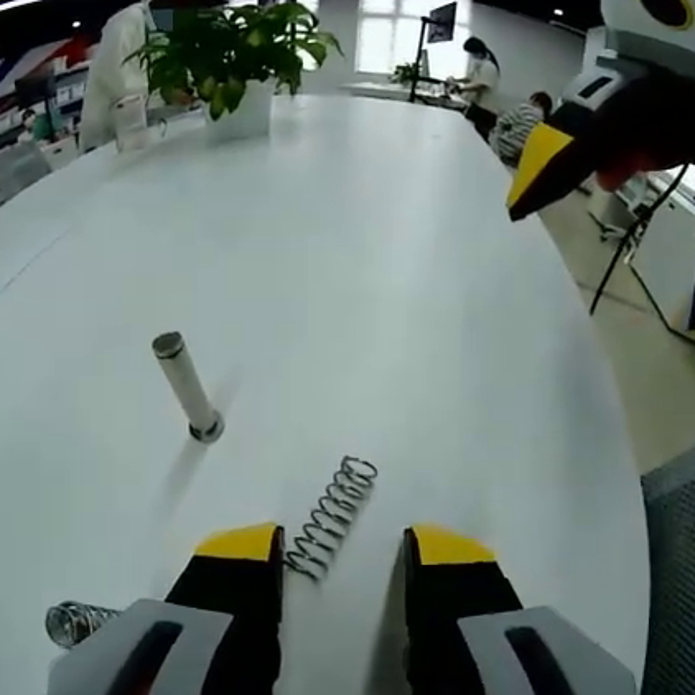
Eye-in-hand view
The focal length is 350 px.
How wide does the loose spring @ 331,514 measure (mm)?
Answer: 17 mm
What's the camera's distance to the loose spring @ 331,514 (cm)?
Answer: 13.2 cm
